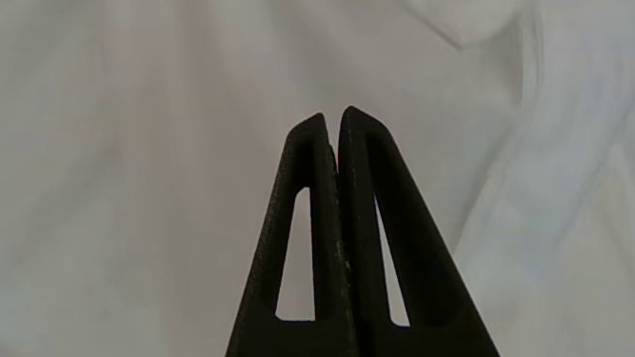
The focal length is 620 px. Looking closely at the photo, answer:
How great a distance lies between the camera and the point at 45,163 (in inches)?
10.24

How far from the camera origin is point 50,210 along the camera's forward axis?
0.861 ft

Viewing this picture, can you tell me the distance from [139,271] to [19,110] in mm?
86

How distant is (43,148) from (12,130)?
15mm

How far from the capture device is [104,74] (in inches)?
10.29

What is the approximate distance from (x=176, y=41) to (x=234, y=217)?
7.6 centimetres

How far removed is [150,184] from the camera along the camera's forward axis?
26.8 centimetres

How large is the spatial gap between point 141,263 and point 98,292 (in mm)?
23

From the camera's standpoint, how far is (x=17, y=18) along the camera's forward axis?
25.6 centimetres

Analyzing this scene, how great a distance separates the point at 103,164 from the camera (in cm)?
26.4

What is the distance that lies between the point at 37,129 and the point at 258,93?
0.100 m

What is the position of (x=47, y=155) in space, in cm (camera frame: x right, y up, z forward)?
(-11.6, 1.0, 26.0)

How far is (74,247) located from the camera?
0.266 m

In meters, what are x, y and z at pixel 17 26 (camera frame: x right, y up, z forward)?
(-0.128, 0.065, 0.256)

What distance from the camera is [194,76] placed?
243 millimetres

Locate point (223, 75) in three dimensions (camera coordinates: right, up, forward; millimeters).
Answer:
(-36, 40, 237)

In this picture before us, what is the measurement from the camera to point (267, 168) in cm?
24.3
